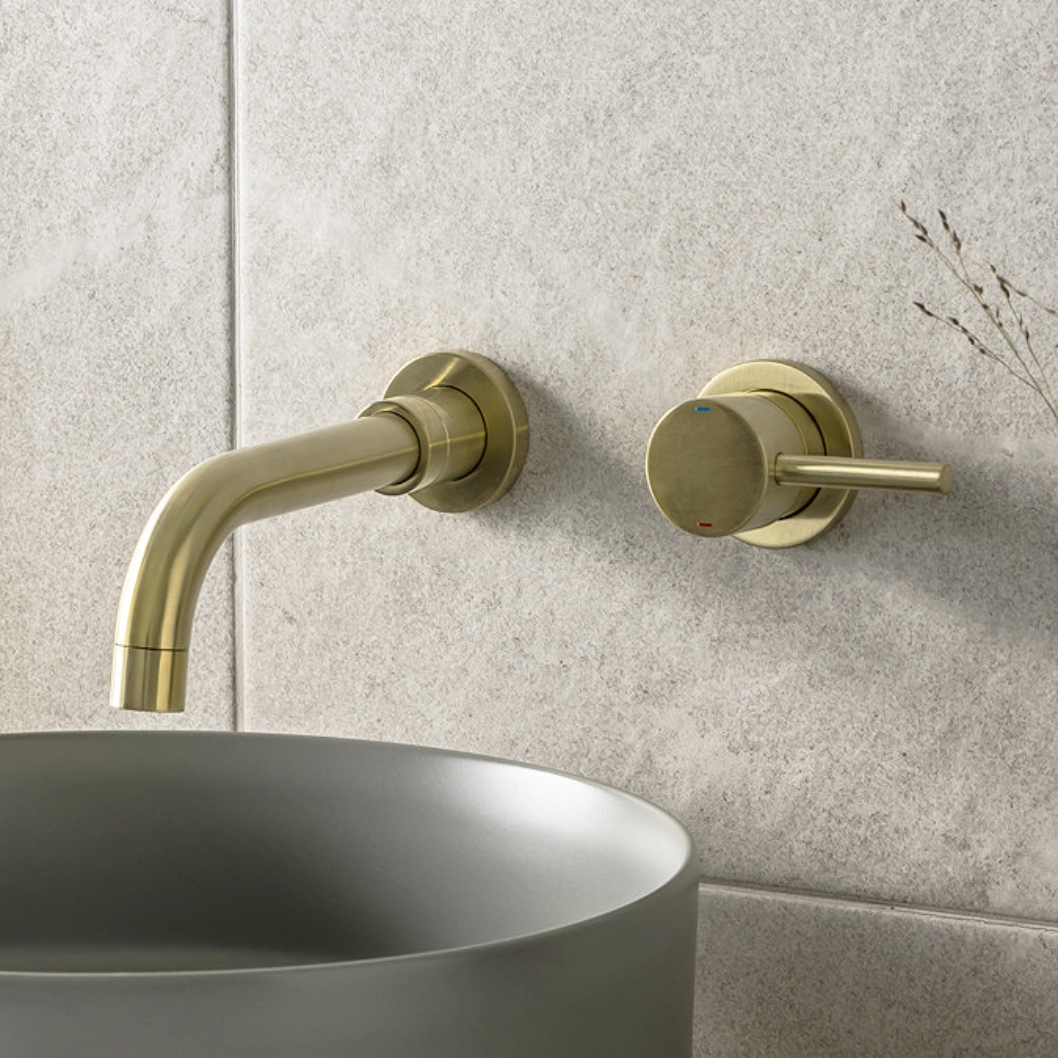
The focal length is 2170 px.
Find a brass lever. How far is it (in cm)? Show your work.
Pixel: (768, 458)
Opposite edges: (649, 455), (950, 467)
Apparent span = √((950 - 649)² + (467 - 455)²) = 301 px
Actual span ≈ 9.5 cm
Depth = focal length · actual span / apparent span = 2170 · 9.5 / 301 = 68.5 cm
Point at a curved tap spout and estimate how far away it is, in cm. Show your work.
Pixel: (297, 481)
Opposite edges: (115, 632), (507, 381)
Apparent span = √((507 - 115)² + (632 - 381)²) = 465 px
Actual span ≈ 14.3 cm
Depth = focal length · actual span / apparent span = 2170 · 14.3 / 465 = 66.7 cm
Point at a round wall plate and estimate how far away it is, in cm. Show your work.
Pixel: (828, 427)
Opposite edges: (782, 361), (818, 535)
Apparent span = √((818 - 782)² + (535 - 361)²) = 178 px
Actual span ≈ 5.8 cm
Depth = focal length · actual span / apparent span = 2170 · 5.8 / 178 = 70.7 cm
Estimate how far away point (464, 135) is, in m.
0.76
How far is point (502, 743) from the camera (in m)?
0.77
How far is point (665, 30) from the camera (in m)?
0.73
